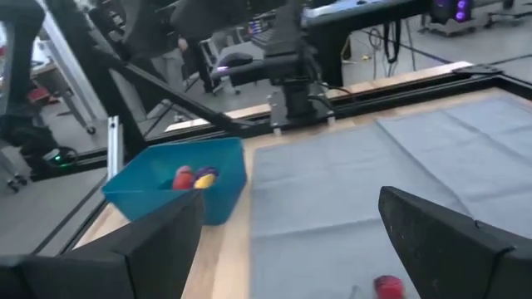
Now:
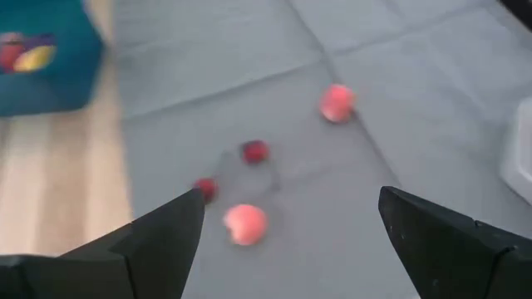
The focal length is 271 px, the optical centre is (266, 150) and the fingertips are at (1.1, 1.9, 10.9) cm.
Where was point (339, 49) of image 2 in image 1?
[469, 195]
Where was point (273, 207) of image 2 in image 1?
out of view
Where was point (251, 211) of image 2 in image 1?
out of view
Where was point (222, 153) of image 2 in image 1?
[352, 286]
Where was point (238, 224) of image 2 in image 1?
out of view
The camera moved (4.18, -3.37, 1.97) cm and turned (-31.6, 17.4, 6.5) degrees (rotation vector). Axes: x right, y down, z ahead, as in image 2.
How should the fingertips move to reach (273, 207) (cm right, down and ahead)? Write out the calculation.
In image 1: out of view, so can't triangulate
Depth: about 23.3 cm
Right of the camera = (x - centre x) * depth / focal length = (273 - 266) * 23.3 / 271 = 0.6 cm
Down from the camera = (y - centre y) * depth / focal length = (207 - 150) * 23.3 / 271 = 4.9 cm
Offset = (right, down, depth) - fingertips = (0.6, 4.9, 23.3) - (1.1, 1.9, 10.9) = (-0.5, 3.0, 12.4) cm
Would closing now pinch that exact spot? no
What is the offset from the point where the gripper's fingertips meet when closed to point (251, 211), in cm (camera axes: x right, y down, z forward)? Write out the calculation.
In image 1: out of view, so can't triangulate
Depth: about 20.9 cm
Right of the camera = (x - centre x) * depth / focal length = (251 - 266) * 20.9 / 271 = -1.2 cm
Down from the camera = (y - centre y) * depth / focal length = (211 - 150) * 20.9 / 271 = 4.7 cm
Offset = (right, down, depth) - fingertips = (-1.2, 4.7, 20.9) - (1.1, 1.9, 10.9) = (-2.3, 2.8, 10.0) cm
Would closing now pinch that exact spot? no
